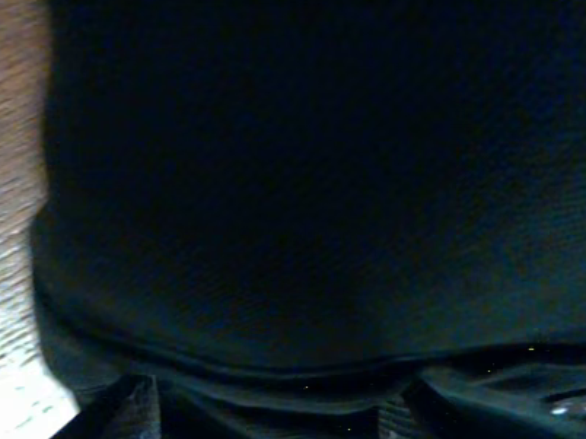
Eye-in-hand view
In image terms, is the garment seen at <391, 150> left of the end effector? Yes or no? no
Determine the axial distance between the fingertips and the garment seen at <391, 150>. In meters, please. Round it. 0.04 meters
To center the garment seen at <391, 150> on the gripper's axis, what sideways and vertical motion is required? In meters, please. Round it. 0.03 meters right / 0.04 meters up
